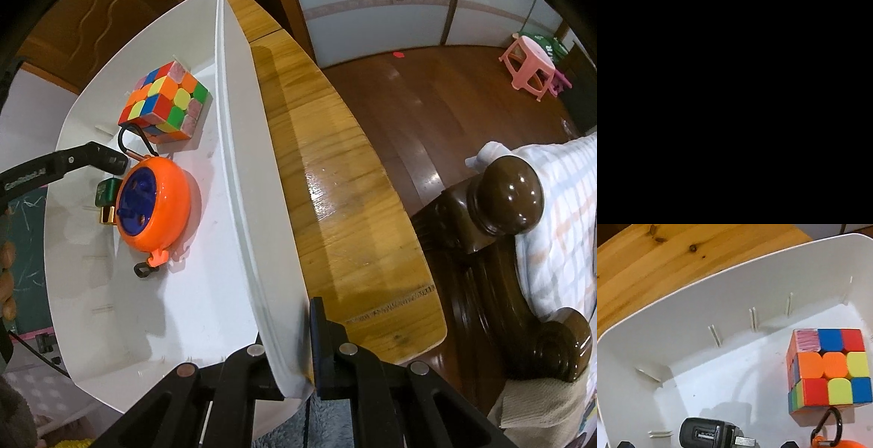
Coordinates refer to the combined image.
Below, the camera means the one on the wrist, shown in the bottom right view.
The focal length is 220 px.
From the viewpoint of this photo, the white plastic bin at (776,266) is 6.1 in away.
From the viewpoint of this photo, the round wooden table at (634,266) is 11.1 in away.
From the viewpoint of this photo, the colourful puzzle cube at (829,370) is 5.4 in away.
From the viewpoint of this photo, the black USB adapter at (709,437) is 4.8 in away.
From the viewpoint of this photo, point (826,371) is 5.4 in away.
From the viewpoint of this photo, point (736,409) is 7.3 in away.
